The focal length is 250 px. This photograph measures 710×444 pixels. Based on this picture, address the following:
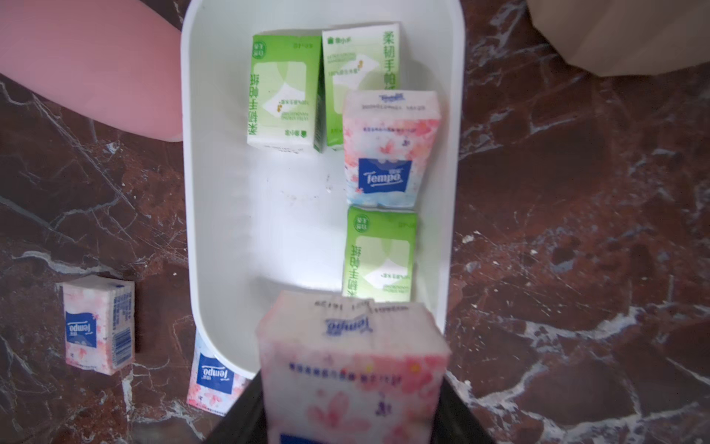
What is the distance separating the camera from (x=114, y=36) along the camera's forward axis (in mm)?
136

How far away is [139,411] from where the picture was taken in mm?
259

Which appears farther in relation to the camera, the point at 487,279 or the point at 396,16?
the point at 487,279

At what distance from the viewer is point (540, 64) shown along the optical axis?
0.618 ft

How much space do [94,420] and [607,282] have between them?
1.665 feet

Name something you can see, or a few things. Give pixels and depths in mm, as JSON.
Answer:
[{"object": "white storage box", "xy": [268, 215], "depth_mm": 219}, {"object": "pink floral pocket tissue packet", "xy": [353, 369], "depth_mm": 62}]

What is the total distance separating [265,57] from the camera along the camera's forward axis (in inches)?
6.99

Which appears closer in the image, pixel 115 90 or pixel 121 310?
pixel 115 90

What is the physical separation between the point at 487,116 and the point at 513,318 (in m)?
0.16

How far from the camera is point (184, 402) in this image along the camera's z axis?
0.25m

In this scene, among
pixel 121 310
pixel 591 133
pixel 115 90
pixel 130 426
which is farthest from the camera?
pixel 130 426

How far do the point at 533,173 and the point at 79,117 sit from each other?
0.40 metres

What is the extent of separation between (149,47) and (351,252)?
17.7 cm

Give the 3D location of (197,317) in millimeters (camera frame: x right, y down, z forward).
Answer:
(-100, 59, 167)

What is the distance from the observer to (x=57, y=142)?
0.24m

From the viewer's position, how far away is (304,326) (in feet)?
0.23

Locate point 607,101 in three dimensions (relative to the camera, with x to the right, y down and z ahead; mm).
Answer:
(196, -84, 186)

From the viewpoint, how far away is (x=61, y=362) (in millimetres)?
264
